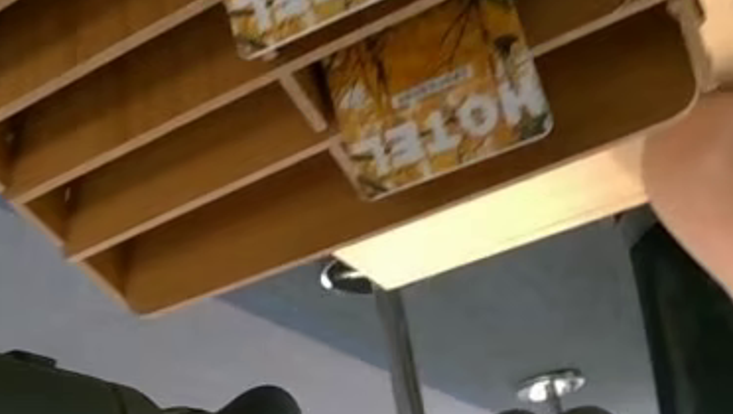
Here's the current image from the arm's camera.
> Which of the spot at 87,54 or the spot at 261,215 is the shorter distance from the camera?
(1) the spot at 87,54
(2) the spot at 261,215
(1) the spot at 87,54
> Work out whether the spot at 682,192 or the spot at 448,18 is the more distant one.
(1) the spot at 448,18
(2) the spot at 682,192
(2) the spot at 682,192
> How much distance separates the camera from the spot at 369,152?
(1) 40.6 centimeters
(2) 22.5 centimeters
(2) 22.5 centimeters
> What depth does the camera see the spot at 367,209 at?
(1) 62.8 centimeters
(2) 39.2 centimeters
(3) 15.3 centimeters
(4) 24.5 centimeters
(4) 24.5 centimeters
> Where along the depth axis is the spot at 489,75, counting from the camera?
(1) 13.1 centimeters
(2) 21.6 centimeters
(2) 21.6 centimeters
> Using depth, how far is the spot at 489,75 from the spot at 369,152?
(1) 3.6 centimeters
(2) 1.2 centimeters
(3) 0.7 centimeters
(4) 2.1 centimeters
(1) 3.6 centimeters
